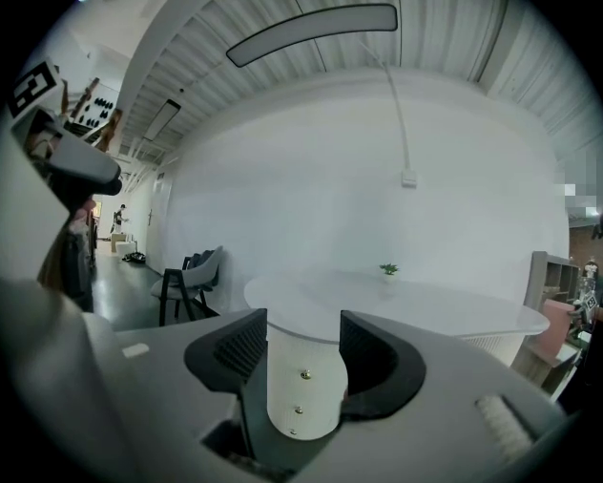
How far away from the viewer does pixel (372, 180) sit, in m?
0.727
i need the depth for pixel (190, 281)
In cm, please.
76.5
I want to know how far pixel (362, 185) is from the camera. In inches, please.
29.5
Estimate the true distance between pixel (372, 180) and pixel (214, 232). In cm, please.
132.2
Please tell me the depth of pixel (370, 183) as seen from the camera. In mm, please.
731
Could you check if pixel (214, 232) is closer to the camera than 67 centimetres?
No
